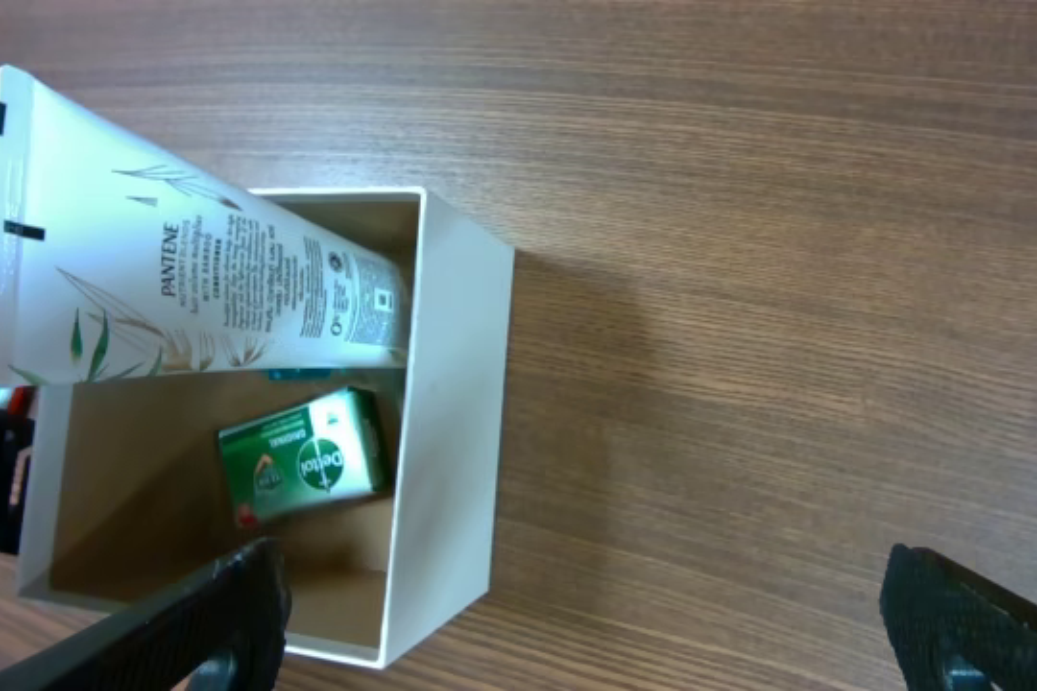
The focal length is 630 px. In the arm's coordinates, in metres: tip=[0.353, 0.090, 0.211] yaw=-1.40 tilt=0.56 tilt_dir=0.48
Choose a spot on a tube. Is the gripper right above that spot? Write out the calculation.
Tube: at (166, 277)
Where the gripper would land: (687, 458)
Error right in the picture ~ -0.138 m
Error up in the picture ~ 0.060 m
Picture right, in the arm's axes = (cos(yaw), sin(yaw)) = (cos(-1.40), sin(-1.40)) = (0.170, -0.985)
Picture up, in the arm's axes = (-sin(yaw), cos(yaw)) = (0.985, 0.170)
Move = error right * picture right + error up * picture up = -0.138 * (0.170, -0.985) + 0.060 * (0.985, 0.170) = (0.036, 0.146) m
Goal = tip + move = (0.353, 0.090) + (0.036, 0.146) = (0.389, 0.236) m
Length of the move = sqrt(0.036**2 + 0.146**2) = 0.150 m
Lined up (within 0.02 m)? 0.150 >= 0.02, so no
